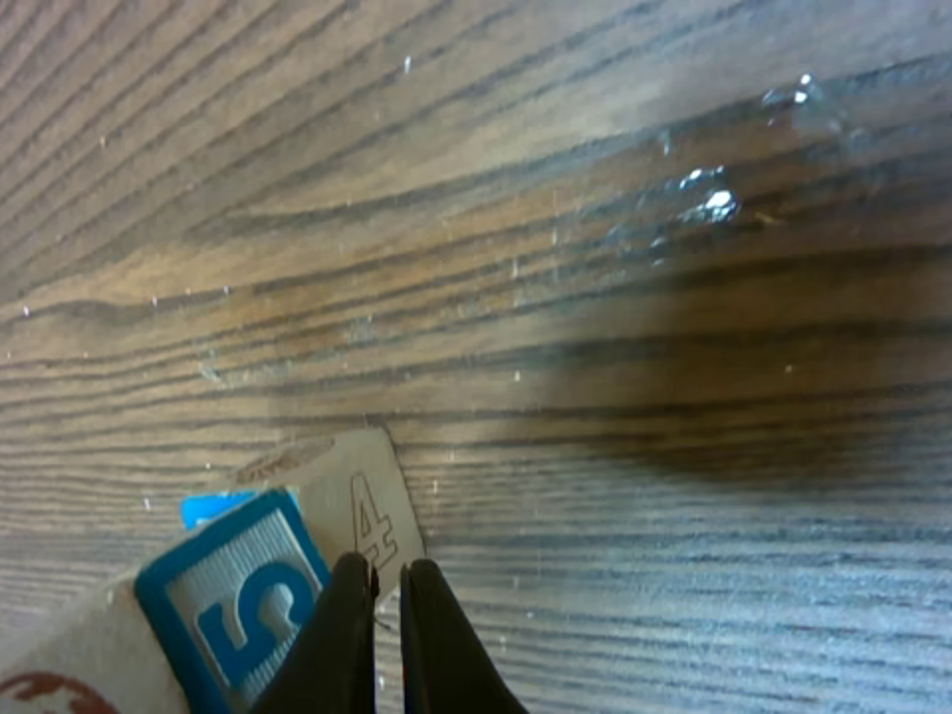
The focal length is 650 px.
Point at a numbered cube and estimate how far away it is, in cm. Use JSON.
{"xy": [227, 592], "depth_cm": 9.2}
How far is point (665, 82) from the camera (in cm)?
9.0
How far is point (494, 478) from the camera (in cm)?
11.9
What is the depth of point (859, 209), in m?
0.08
